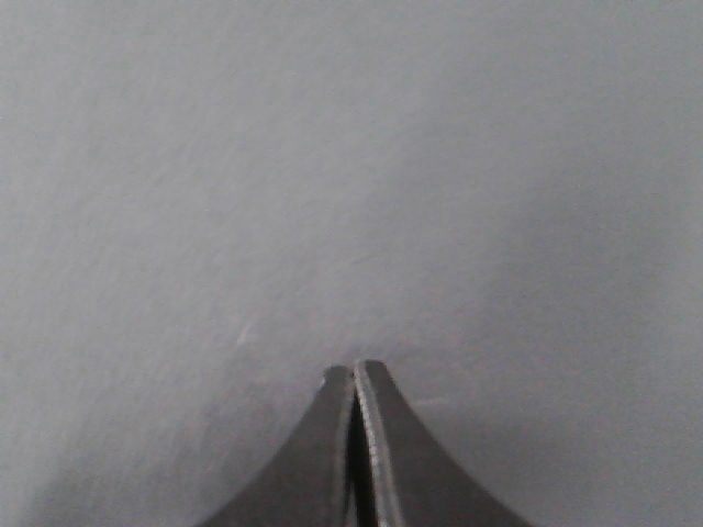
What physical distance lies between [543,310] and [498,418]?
0.033m

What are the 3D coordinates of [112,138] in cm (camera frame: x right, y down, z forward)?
(-6.9, -3.2, 15.3)

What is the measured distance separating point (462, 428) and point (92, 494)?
9.7 cm

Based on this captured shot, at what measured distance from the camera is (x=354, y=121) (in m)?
0.161

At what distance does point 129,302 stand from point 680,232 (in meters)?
0.154

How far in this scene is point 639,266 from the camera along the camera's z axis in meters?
0.157

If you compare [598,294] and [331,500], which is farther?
[598,294]

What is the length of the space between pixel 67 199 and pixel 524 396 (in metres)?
0.136

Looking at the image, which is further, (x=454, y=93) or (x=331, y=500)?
(x=454, y=93)

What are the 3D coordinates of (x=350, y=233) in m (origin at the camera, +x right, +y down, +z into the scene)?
(-0.001, -0.005, 0.154)

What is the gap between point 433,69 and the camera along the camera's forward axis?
0.546ft

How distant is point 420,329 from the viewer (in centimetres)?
15.2

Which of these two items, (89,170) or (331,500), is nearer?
(331,500)

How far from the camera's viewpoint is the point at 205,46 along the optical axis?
0.529 feet

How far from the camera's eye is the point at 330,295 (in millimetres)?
152

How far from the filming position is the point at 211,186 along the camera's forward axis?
0.501ft

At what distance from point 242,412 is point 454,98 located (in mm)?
111

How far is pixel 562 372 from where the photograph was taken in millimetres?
150

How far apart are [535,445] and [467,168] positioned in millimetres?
80

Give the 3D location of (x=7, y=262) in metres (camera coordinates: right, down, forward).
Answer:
(-0.091, 0.003, 0.142)

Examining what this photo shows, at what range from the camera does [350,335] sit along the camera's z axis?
15.2 centimetres
